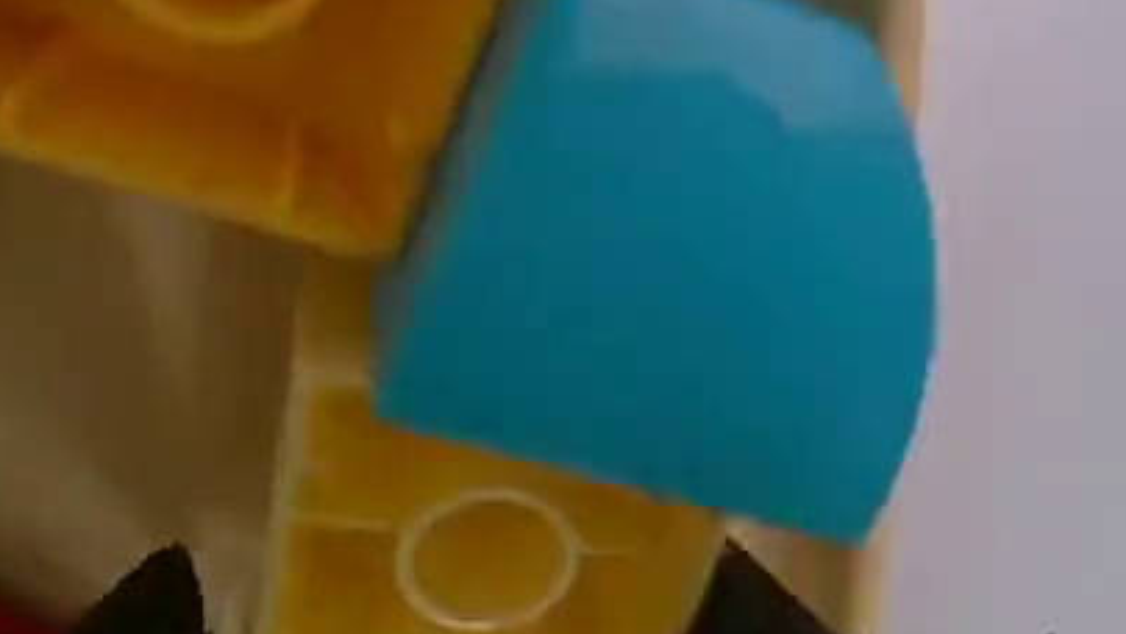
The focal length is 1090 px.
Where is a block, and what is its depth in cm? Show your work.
Pixel: (657, 290)
Opposite edges: (462, 117), (933, 240)
Size in the image = √((933 - 462)² + (240 - 117)²) = 487 px
Real size ≈ 2.7 cm
Distance = focal length · real size / size in the image = 1090 · 2.7 / 487 = 6.0 cm
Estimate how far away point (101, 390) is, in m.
0.095
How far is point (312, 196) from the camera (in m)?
0.065
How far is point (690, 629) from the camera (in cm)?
8.2
